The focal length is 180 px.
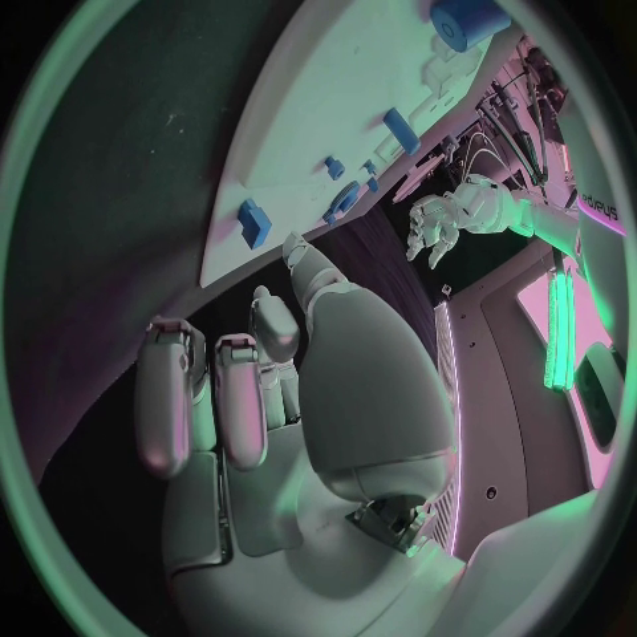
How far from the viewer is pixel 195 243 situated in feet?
0.40

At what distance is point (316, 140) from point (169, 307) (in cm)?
18.4

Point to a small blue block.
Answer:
(254,219)

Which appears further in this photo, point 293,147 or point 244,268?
point 244,268

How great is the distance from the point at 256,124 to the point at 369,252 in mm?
1645

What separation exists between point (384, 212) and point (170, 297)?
2.95 meters

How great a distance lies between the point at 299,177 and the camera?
12.7cm

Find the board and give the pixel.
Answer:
(319,93)

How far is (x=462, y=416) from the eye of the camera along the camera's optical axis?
50.33 inches

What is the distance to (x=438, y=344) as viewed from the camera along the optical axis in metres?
2.16

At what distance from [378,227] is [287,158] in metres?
2.29

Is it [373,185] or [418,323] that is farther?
[418,323]

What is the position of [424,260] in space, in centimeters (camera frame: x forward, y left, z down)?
(256.5, -181.7, -76.6)

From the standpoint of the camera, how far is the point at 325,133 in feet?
0.32

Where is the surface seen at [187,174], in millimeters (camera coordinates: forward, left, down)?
(71, 69, -63)

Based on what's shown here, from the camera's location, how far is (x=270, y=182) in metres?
0.10

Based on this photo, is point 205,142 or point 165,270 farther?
point 165,270

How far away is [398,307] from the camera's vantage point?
159.7cm

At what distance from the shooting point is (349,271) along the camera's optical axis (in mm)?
1196
